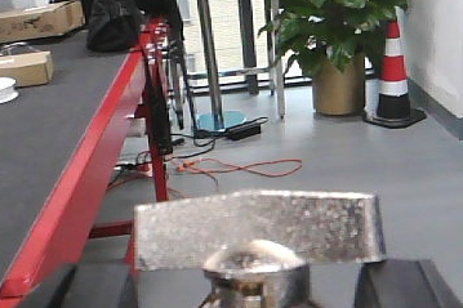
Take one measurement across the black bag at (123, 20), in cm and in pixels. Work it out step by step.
Real size ≈ 16.4 cm
Edges: (89, 20), (142, 20)
Size in the image = 142 - 89 = 53 px
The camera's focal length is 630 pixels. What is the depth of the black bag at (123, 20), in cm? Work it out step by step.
Distance = focal length * real size / size in the image = 630 * 16.4 / 53 = 194.9 cm
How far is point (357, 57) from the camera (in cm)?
304.8
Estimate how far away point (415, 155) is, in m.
2.66
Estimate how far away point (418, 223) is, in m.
2.17
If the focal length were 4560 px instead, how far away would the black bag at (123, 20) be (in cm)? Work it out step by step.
Distance = focal length * real size / size in the image = 4560 * 16.4 / 53 = 1411.0 cm
